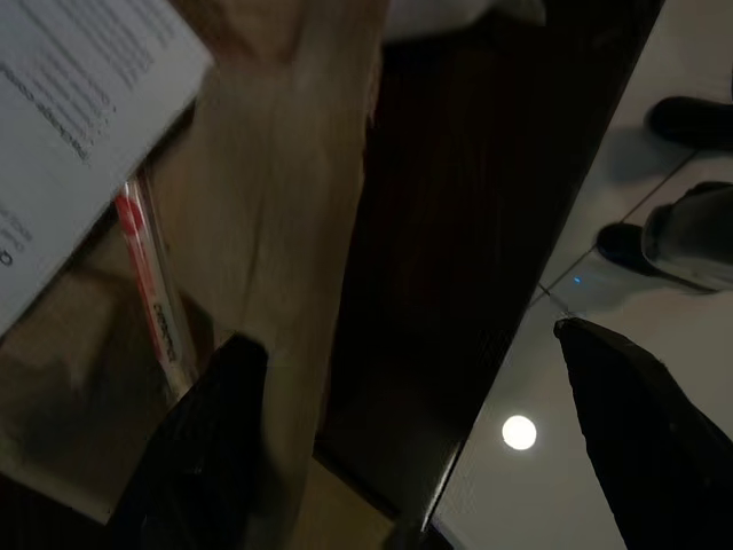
1. Checking: how far is the spot at pixel (31, 144) from the spot at pixel (292, 504), in centimetres? Say it as you would aloud.
Nine centimetres
2. In this picture, how far from the camera is the spot at pixel (31, 144), in centimetres? Say it as you would aloud.
Ten centimetres
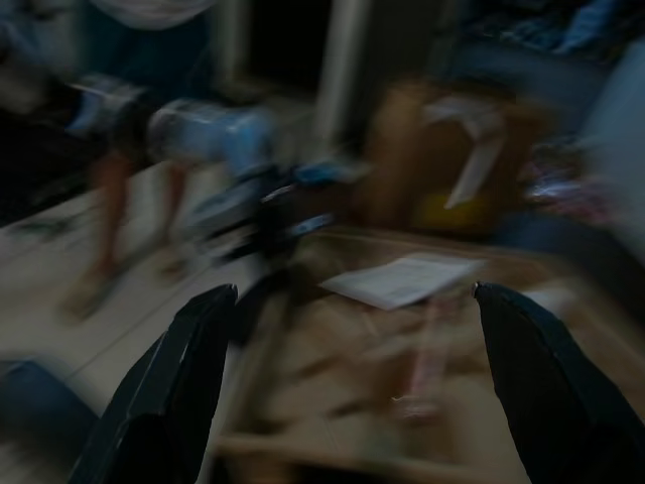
3. Checking: how far is the spot at pixel (306, 321) from the spot at pixel (545, 325), in centimetres? Say it as you would aloud.
Twenty-eight centimetres
4. In this picture, how far from the camera is the spot at pixel (618, 392), in centimetres? Say it as you would aloud.
Seven centimetres
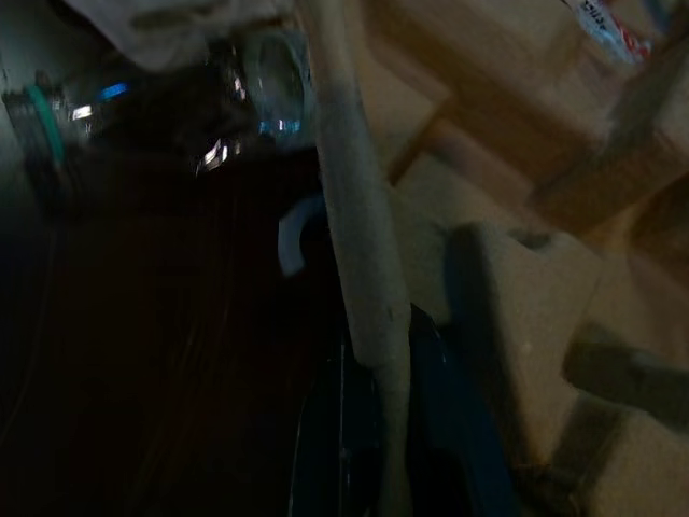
5. Checking: how far is the spot at pixel (562, 487) from the spot at pixel (538, 250), in centimetres? Say it as you would aloud.
Six centimetres
6. In this picture, how far from the camera is the spot at pixel (538, 250), in centimetres? Say it as you would aloud.
Eleven centimetres
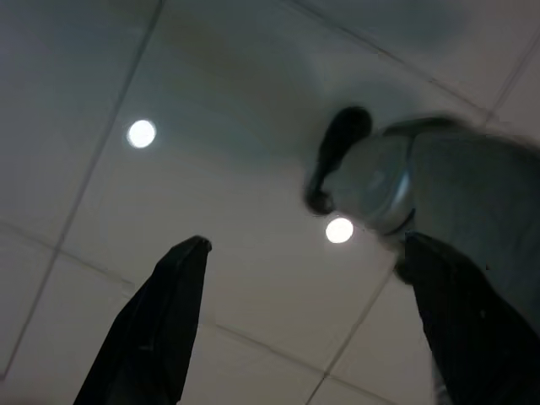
7. Checking: how far is the spot at pixel (128, 186) from the spot at pixel (95, 287), in centimetres? Say it as you would aloud.
Twenty-one centimetres
8. In this picture, how far from the camera is the spot at pixel (247, 355), in centimetres? Say it as you would aloud.
Sixty-five centimetres
